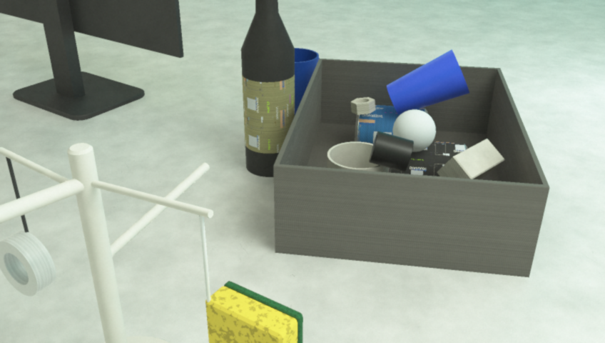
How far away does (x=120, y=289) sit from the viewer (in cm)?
67.6

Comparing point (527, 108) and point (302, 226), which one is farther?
point (527, 108)

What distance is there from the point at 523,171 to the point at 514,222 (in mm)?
103

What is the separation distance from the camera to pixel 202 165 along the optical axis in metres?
0.559

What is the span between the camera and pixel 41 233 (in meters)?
0.773

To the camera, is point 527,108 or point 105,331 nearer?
point 105,331

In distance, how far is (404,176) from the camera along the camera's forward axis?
2.174 feet

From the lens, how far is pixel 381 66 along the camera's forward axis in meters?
1.014

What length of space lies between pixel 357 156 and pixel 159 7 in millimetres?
413

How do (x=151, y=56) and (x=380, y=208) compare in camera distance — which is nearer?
(x=380, y=208)

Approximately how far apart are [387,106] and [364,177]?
1.016ft

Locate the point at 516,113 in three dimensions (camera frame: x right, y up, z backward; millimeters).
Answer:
(292, 79, -822)

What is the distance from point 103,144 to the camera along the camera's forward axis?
1.003 meters

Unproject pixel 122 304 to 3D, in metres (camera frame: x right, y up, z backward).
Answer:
(-0.195, -0.144, -0.654)

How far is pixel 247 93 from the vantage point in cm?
85.8

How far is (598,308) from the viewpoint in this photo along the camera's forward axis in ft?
2.141

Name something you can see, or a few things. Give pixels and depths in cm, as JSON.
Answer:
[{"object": "cylinder", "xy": [391, 151], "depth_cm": 72.5}, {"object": "cup", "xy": [429, 84], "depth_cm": 88.0}, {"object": "nut", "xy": [362, 106], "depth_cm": 91.5}]

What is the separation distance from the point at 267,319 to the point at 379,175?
0.299 meters
